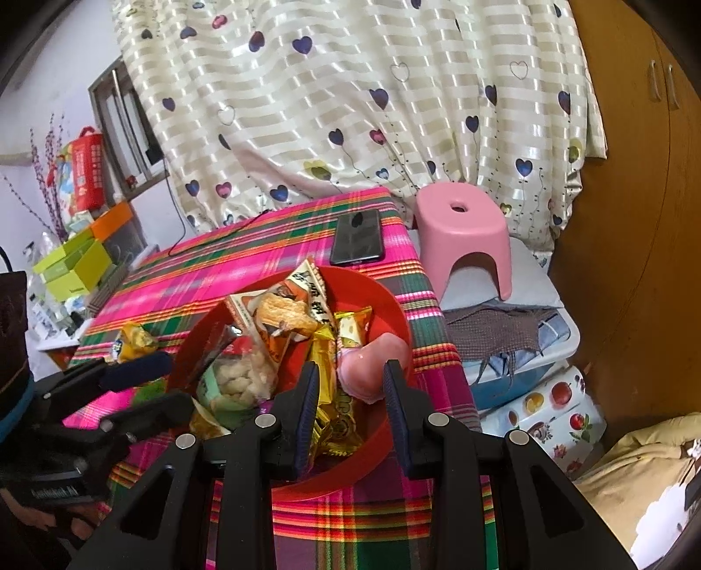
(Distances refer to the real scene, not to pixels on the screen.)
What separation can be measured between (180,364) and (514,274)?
69.4 cm

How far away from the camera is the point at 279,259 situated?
42.1cm

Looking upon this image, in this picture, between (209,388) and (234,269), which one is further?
(234,269)

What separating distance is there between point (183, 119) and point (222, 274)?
20.28 inches

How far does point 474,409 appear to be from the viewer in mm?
180

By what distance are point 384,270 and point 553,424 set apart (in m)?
0.817

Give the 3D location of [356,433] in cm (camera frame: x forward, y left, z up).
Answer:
(16.6, -0.5, -9.1)

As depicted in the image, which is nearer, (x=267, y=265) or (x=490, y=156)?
(x=267, y=265)

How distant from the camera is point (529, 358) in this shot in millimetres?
479

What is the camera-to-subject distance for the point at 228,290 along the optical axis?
38.8 centimetres

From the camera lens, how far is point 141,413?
0.291ft

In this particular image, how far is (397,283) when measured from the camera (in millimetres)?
311

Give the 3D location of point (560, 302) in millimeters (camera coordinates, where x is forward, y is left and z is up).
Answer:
(541, -544, -10)

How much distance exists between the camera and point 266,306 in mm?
229

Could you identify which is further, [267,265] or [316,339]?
[267,265]

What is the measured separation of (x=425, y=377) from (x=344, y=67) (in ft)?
2.212

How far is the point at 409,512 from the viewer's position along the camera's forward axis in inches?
5.21

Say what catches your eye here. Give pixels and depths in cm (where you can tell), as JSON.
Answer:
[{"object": "pink stool", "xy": [462, 222], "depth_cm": 49.2}, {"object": "wooden wardrobe", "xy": [635, 219]}, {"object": "black phone", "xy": [357, 236], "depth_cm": 40.2}, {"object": "pink snack", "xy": [373, 364], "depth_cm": 16.7}]
